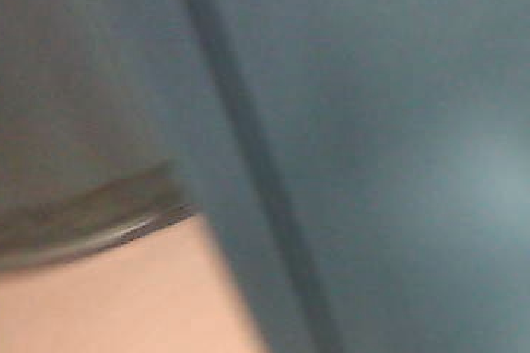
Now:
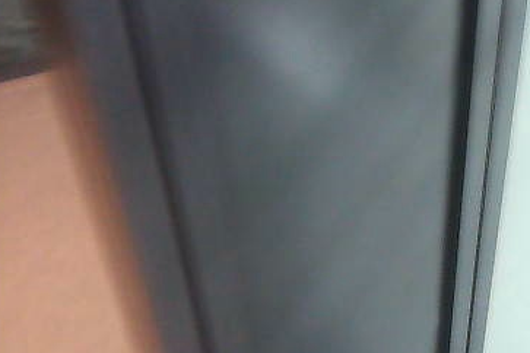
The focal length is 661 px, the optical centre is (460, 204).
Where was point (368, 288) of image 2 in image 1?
out of view
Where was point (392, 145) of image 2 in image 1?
out of view
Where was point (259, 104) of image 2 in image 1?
out of view
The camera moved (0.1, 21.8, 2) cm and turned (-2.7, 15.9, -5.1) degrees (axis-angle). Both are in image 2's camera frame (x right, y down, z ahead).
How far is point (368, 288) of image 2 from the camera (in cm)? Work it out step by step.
In image 1: out of view, so can't triangulate
Depth by eye ≈ 54.8 cm
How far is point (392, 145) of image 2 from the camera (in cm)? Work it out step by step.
In image 1: out of view, so can't triangulate
Depth by eye ≈ 49.1 cm
